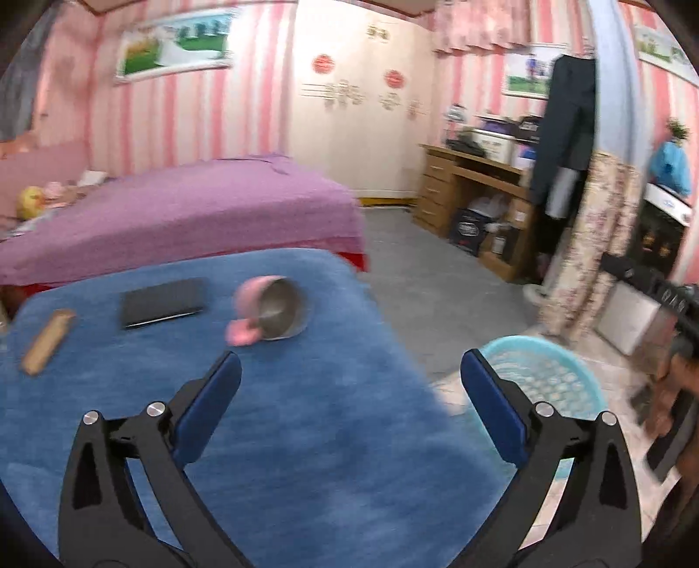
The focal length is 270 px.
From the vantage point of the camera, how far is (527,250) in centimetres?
148.0

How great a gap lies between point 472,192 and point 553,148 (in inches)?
38.56

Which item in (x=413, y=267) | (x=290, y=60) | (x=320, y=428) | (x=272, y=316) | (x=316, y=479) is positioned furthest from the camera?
(x=290, y=60)

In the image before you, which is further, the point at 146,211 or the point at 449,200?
the point at 449,200

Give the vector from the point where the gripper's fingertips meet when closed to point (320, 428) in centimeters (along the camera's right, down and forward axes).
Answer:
(-2.7, 10.6, 9.4)

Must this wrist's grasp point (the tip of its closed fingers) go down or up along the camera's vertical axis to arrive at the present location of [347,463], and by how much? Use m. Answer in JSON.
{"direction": "down", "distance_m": 0.127}

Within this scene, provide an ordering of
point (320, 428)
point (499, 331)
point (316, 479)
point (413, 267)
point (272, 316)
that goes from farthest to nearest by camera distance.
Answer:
point (413, 267) → point (499, 331) → point (272, 316) → point (320, 428) → point (316, 479)

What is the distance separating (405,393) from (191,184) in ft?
4.659

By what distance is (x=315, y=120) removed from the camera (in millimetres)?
2073

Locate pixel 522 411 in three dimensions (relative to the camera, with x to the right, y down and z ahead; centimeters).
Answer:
(5.4, 4.1, 6.4)

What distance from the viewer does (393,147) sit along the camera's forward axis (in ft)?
8.223

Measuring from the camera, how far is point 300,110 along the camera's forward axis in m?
1.974

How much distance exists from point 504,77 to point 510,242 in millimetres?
1584

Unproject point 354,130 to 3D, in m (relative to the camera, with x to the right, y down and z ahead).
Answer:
(0.046, -1.375, 2.258)

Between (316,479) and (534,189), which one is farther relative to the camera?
(534,189)

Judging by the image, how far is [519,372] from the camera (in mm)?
380

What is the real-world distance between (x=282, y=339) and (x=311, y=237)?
31.78 inches

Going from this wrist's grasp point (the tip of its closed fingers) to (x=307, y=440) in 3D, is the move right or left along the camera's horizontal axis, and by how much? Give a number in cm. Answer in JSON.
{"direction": "left", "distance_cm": 3.7}

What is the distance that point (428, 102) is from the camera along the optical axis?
7.788 ft

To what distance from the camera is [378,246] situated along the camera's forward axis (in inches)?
73.15

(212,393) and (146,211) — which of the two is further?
(146,211)

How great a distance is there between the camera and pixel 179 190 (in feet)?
3.434

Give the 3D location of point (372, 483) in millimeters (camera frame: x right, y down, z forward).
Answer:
(20, 173, 180)

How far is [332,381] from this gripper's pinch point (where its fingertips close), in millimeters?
166

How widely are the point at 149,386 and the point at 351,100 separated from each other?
8.446 feet

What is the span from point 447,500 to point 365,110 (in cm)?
270.1

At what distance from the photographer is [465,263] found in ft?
5.837
